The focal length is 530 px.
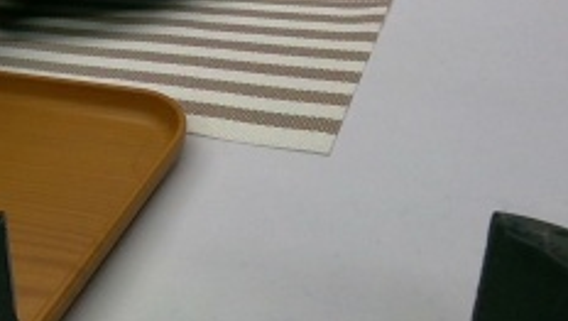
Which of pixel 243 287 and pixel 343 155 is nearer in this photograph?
pixel 243 287

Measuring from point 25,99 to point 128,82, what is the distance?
0.053m

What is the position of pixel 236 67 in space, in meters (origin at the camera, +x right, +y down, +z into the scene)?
(-0.026, -0.048, 0.281)

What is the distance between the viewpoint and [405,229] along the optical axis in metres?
0.188

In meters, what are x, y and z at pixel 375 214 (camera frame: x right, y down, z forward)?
(0.031, 0.019, 0.193)

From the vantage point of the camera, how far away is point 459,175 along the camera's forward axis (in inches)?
8.33

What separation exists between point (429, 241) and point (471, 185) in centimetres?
3.5

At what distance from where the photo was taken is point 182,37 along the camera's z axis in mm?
312

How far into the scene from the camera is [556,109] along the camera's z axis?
9.74 inches

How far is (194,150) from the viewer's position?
22.4cm

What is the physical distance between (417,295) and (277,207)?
2.25 inches

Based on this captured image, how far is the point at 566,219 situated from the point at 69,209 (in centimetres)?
17.2

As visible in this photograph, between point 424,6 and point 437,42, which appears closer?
point 437,42

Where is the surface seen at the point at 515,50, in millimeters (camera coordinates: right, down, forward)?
(113, -54, 292)

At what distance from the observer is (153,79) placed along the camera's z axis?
27.3cm

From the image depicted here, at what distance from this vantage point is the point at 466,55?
11.35 inches

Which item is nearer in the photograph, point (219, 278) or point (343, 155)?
point (219, 278)

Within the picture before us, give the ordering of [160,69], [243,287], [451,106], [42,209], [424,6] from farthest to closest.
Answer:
1. [424,6]
2. [160,69]
3. [451,106]
4. [42,209]
5. [243,287]

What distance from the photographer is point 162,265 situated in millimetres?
171

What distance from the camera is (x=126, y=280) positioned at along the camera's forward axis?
165 mm

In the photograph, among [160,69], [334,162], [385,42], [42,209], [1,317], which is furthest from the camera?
[385,42]

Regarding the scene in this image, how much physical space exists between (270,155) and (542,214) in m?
0.098

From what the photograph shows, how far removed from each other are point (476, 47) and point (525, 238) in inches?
8.84
